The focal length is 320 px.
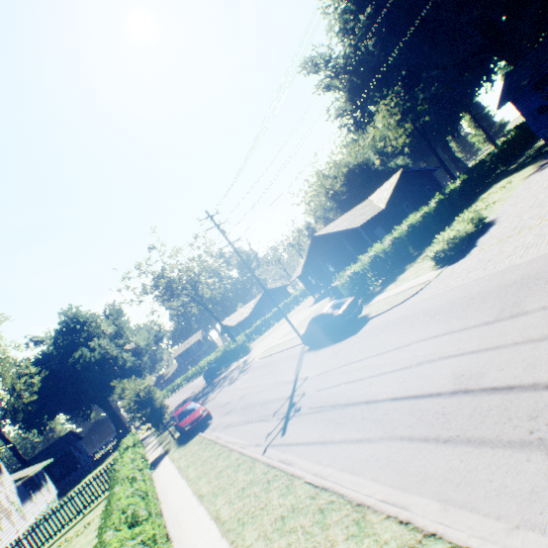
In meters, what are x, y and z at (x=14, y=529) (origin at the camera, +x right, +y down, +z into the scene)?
(-20.90, 20.61, 24.61)

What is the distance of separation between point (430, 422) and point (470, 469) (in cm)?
149

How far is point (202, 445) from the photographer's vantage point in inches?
614

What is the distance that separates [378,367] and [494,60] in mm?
60468

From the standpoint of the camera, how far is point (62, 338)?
5915 cm

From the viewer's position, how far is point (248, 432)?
42.7 feet

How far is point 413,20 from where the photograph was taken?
34.4 m

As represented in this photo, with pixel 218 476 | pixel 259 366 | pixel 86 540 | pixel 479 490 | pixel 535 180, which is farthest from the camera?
pixel 259 366

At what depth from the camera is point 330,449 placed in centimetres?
773

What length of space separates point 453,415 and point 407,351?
3.94 meters

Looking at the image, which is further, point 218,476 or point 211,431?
point 211,431

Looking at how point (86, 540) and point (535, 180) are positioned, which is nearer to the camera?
point (86, 540)

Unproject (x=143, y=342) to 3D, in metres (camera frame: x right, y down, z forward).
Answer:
(-27.50, 14.64, 65.92)

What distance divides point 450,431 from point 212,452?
35.9ft

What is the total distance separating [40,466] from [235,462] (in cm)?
3697

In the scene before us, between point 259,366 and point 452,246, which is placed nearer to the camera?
point 452,246

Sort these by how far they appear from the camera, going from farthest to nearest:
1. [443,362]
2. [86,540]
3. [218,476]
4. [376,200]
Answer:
1. [376,200]
2. [86,540]
3. [218,476]
4. [443,362]

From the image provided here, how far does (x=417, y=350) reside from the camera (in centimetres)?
940

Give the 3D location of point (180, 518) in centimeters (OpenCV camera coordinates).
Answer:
(-291, 760, 959)

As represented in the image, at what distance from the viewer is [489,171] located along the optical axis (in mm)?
34609

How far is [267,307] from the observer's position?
2710 inches

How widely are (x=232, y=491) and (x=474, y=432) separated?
6.81m

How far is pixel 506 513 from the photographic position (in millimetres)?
3850
